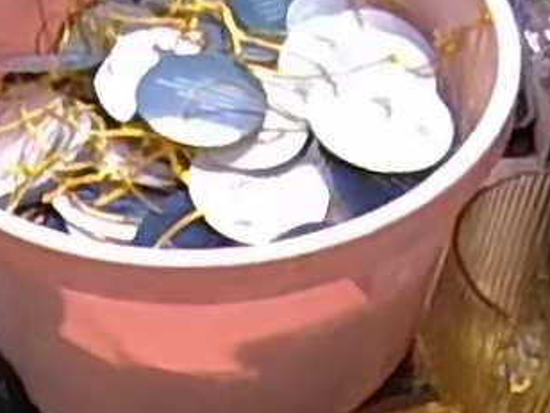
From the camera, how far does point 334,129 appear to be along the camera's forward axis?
17.45 inches

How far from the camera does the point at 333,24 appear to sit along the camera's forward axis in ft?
1.56

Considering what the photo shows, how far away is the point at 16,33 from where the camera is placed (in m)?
0.50

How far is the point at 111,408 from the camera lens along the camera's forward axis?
449 mm

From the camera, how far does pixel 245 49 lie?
0.47 meters

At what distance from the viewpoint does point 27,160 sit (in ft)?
1.42

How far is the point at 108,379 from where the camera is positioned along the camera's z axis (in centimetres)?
44.7

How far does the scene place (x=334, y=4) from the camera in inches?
19.26
